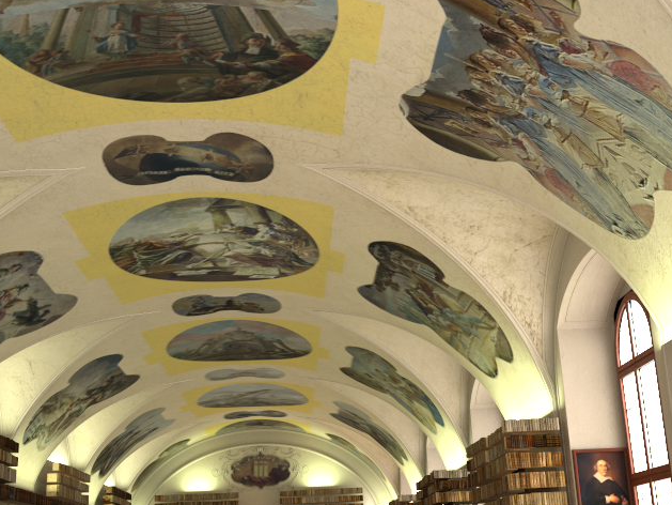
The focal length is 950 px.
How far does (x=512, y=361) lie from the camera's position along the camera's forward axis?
53.3 feet

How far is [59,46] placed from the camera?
10.6 m

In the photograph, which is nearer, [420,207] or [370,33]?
[370,33]

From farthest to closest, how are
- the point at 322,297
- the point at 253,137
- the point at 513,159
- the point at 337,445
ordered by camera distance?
the point at 337,445 > the point at 322,297 > the point at 253,137 > the point at 513,159

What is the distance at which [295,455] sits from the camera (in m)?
39.6

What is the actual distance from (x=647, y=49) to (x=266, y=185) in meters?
7.53

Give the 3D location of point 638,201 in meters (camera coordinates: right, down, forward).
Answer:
(3.15, -0.53, 9.86)

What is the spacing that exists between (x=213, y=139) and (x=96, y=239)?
4.02 meters

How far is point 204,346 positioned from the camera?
24829mm

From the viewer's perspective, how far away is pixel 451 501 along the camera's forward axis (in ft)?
71.6

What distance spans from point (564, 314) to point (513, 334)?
94cm

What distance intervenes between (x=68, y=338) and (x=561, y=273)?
11.5 m

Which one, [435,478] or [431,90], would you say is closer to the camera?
[431,90]

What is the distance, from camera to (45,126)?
1220 centimetres

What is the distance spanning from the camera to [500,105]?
33.9 ft

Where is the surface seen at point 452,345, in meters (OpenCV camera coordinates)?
(2.28, 1.81, 18.51)

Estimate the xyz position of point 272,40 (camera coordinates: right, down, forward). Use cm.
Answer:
(-70, -236, 1062)

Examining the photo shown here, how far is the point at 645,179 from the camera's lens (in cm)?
949

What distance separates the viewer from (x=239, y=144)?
43.7ft

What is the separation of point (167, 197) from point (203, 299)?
19.5ft

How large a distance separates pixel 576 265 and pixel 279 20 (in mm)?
6224

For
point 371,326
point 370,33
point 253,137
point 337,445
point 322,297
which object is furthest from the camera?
point 337,445

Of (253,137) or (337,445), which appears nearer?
(253,137)
